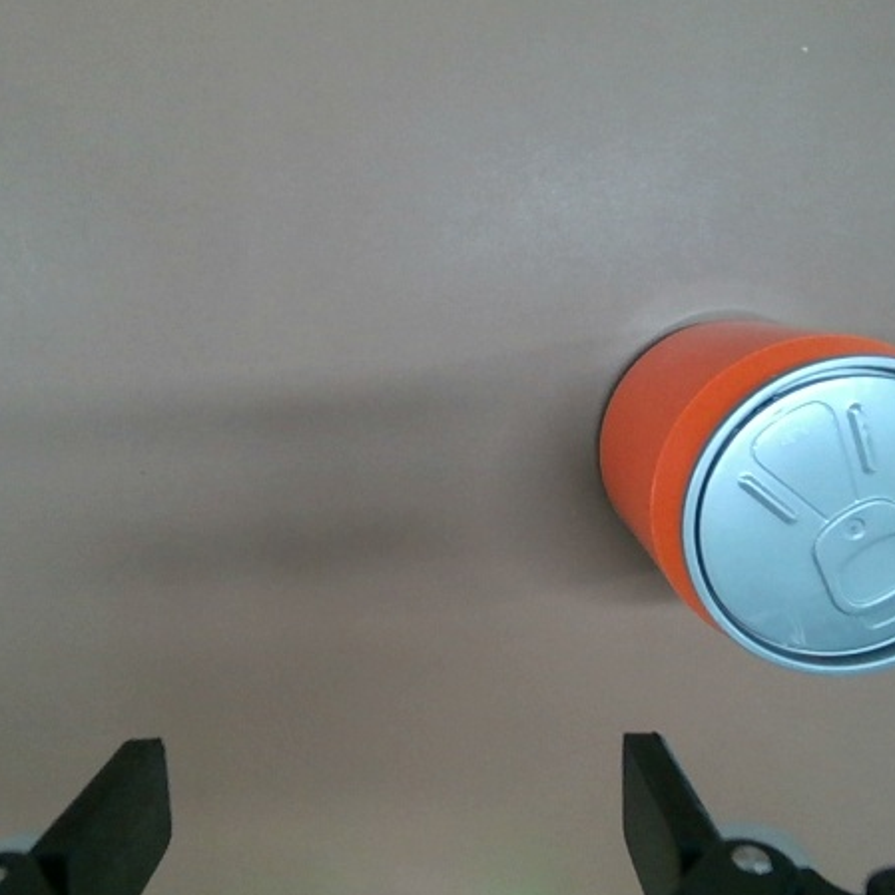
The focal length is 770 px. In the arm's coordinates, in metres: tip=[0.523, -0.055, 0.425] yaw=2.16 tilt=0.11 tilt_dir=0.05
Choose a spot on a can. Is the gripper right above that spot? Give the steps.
Can: at (802, 493)
Spot straight below the gripper: (459, 425)
Gap right in the picture ≈ 0.175 m
Gap up in the picture ≈ -0.001 m
Picture right, in the arm's axes = (cos(yaw), sin(yaw)) = (cos(2.16), sin(2.16)) = (-0.556, 0.831)
Picture up, in the arm's axes = (-sin(yaw), cos(yaw)) = (-0.831, -0.556)
Move = gap right × picture right + gap up × picture up = 0.175 × (-0.556, 0.831) + (-0.001) × (-0.831, -0.556) = (-0.096, 0.146) m
Goal = tip + move = (0.523, -0.055) + (-0.096, 0.146) = (0.427, 0.091) m
Length of the move = √((-0.096)² + 0.146²) = 0.175 m
Lined up (within 0.02 m)? 0.175 ≥ 0.02, so no
